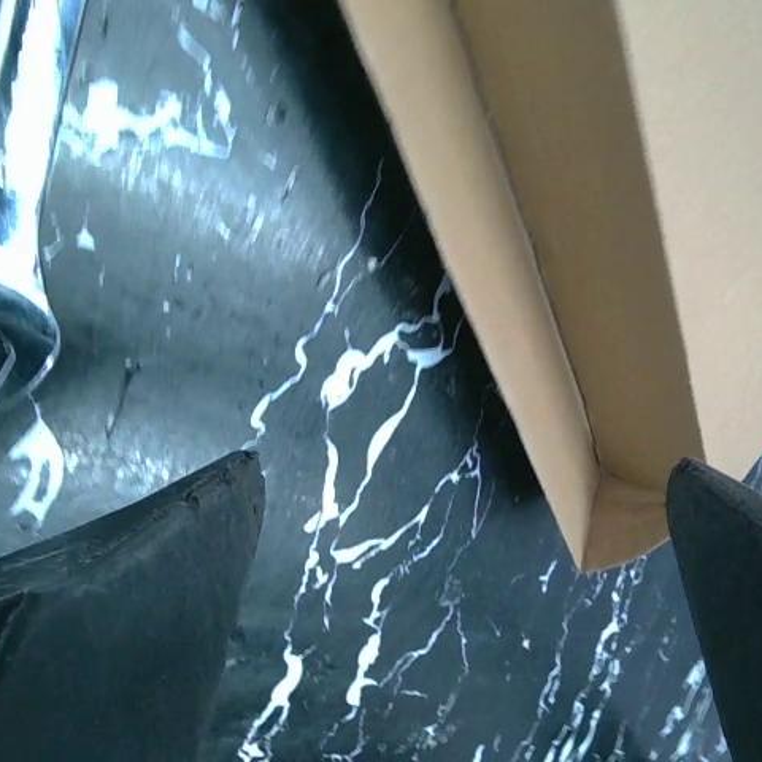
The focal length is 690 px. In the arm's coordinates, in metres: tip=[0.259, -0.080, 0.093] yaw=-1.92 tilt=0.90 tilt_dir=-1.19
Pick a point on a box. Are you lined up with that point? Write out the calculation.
Box: pixel (642, 135)
Spot straight below the gripper: (274, 380)
Offset right in the image ≈ 0.086 m
Offset up in the image ≈ 0.070 m
Image right, in the arm's axes = (cos(yaw), sin(yaw)) = (cos(-1.92), sin(-1.92)) = (-0.342, -0.940)
Image up, in the arm's axes = (-sin(yaw), cos(yaw)) = (0.940, -0.342)
Move = offset right × image right + offset up × image up = 0.086 × (-0.342, -0.940) + 0.070 × (0.940, -0.342) = (0.036, -0.105) m
Goal = tip + move = (0.259, -0.080) + (0.036, -0.105) = (0.295, -0.185) m
Length of the move = √(0.036² + (-0.105)²) = 0.111 m
Lined up (within 0.02 m)? 0.111 ≥ 0.02, so no
